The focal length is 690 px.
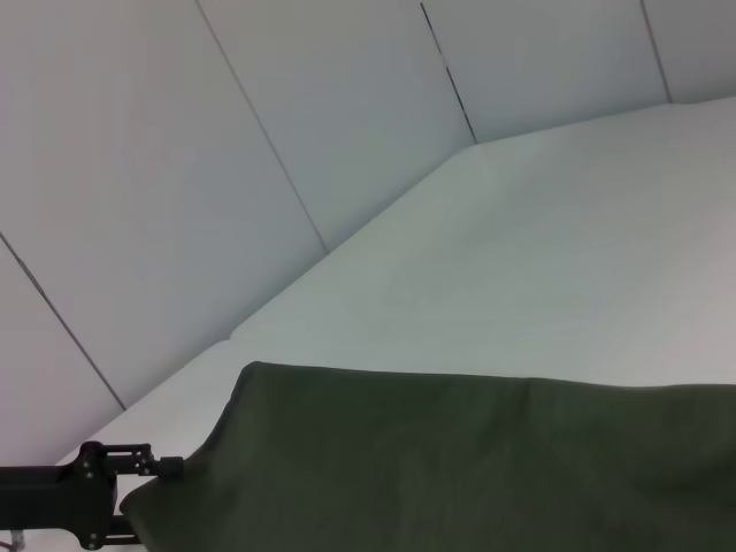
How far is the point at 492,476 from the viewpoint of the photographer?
477 millimetres

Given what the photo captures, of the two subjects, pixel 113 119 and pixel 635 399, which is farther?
pixel 113 119

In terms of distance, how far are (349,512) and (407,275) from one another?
405mm

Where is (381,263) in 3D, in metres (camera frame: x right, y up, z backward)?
(0.010, 0.019, -0.958)

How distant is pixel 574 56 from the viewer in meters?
1.05

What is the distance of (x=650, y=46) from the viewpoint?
963 millimetres

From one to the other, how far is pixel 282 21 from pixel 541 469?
0.81 meters

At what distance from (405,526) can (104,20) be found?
0.74 meters

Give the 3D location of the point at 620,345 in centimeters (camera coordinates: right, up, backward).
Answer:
(19.1, -5.3, -54.3)

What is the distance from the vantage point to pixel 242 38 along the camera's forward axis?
1006 mm

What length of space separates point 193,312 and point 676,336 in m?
0.68

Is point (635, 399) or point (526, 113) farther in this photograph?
point (526, 113)

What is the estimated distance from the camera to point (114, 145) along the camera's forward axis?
908 millimetres

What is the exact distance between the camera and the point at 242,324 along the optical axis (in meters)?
1.01

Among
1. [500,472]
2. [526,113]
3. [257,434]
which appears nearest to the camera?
[500,472]

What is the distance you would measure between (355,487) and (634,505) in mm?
214

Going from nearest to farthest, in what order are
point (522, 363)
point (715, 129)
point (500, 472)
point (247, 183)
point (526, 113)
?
1. point (500, 472)
2. point (522, 363)
3. point (715, 129)
4. point (247, 183)
5. point (526, 113)

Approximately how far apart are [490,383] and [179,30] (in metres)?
0.67

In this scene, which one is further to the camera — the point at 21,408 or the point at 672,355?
the point at 21,408

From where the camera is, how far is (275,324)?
37.25 inches

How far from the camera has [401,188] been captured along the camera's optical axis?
121.5 centimetres

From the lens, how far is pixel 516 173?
1.03 metres

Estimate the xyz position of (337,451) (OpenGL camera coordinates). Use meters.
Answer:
(-0.031, -0.147, -0.592)
